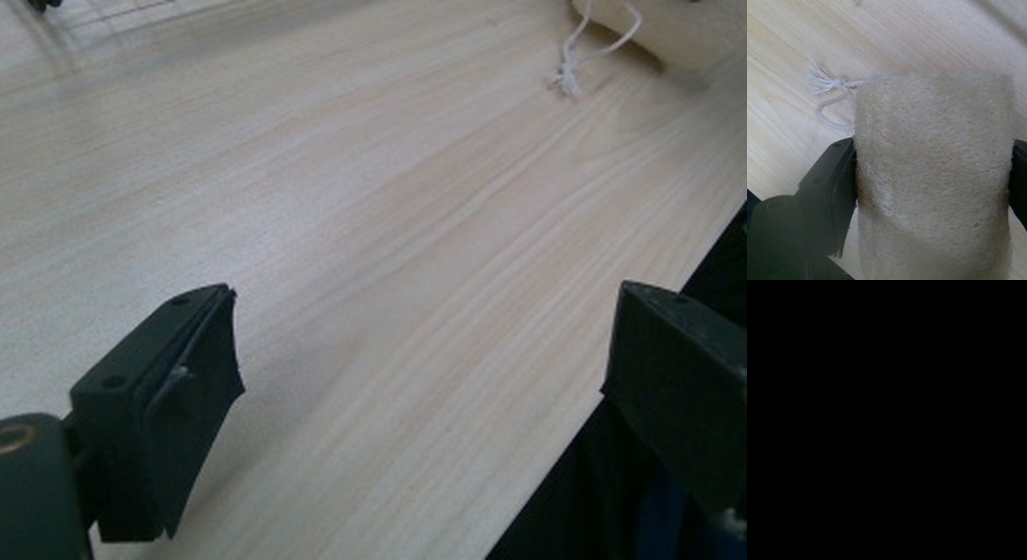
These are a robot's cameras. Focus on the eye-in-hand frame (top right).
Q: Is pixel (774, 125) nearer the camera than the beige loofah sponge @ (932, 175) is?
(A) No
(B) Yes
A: A
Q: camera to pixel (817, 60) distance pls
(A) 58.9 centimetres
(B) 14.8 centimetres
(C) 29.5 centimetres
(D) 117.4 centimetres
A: B
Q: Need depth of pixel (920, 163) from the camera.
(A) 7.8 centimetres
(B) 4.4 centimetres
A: A
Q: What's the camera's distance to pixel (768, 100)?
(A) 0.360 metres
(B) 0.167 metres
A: B
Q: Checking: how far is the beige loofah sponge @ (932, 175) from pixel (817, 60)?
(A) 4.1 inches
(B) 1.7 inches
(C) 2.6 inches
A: A
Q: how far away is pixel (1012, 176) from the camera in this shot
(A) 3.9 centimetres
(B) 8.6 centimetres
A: B
